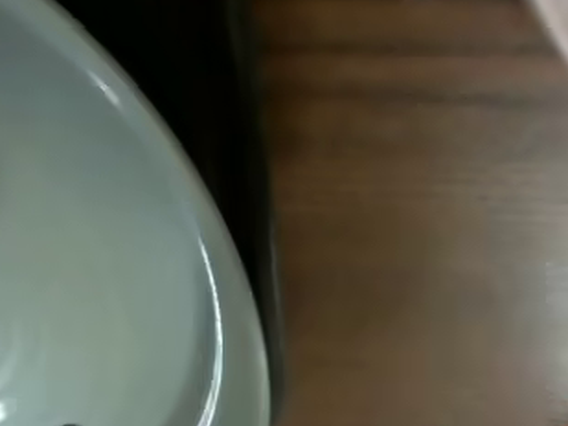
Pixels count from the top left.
The image puts the wooden table near (436, 280) at a depth of 133 mm.
The real-world distance between the wooden table near (436, 280) and point (74, 67) is approximately 87 mm.
From where the picture was taken, point (456, 213) is about 125 mm away.
The distance between the camera and point (364, 291) comes out to 137 mm.
